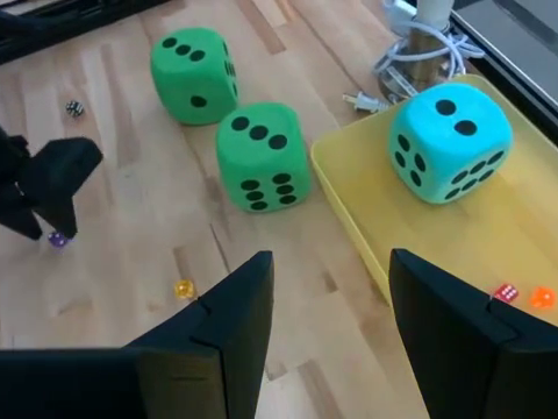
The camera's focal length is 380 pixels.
The distance of the surface at (471, 157) from the surface at (245, 381) is about 28.9 cm.
For the surface at (245, 381) versus the surface at (385, 57), closer to the camera is the surface at (245, 381).
The distance between the lens and the surface at (531, 286) is 31.9 cm.
From the viewpoint, the surface at (471, 157) is farther than the surface at (467, 362) by approximately 23.6 cm.
The range from the camera to the surface at (273, 378) is 32.2 cm.
